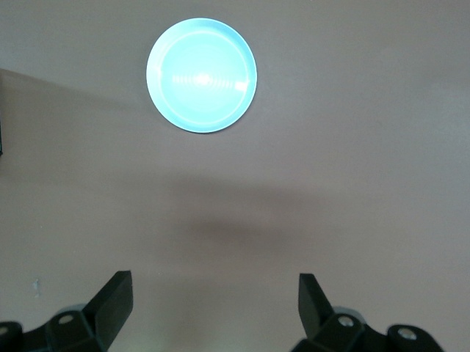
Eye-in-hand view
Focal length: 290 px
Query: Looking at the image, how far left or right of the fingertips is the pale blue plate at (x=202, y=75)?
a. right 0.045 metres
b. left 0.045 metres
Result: b. left 0.045 metres
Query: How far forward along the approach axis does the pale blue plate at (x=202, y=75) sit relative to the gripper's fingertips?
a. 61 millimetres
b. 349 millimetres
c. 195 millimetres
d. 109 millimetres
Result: b. 349 millimetres
